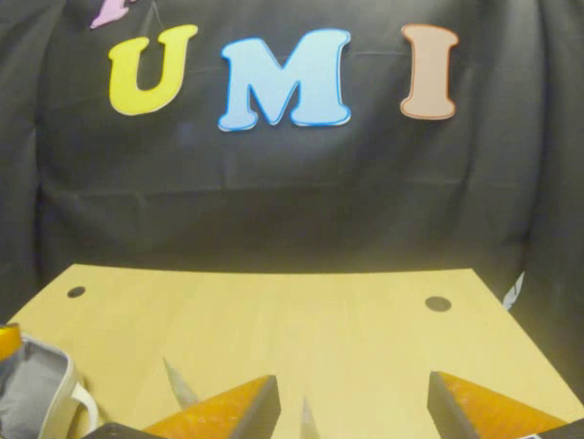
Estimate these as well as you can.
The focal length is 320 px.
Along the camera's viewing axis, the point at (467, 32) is 62.9 cm out.
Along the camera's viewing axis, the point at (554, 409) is 22.2 cm out.
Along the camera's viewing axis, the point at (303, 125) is 76.7 cm out.
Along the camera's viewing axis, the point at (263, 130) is 78.1 cm out.
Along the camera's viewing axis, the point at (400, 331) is 46.0 cm out.
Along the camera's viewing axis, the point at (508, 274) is 75.9 cm out.
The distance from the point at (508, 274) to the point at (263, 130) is 85.9 cm.
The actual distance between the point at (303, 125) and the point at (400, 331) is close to 59.5 cm.
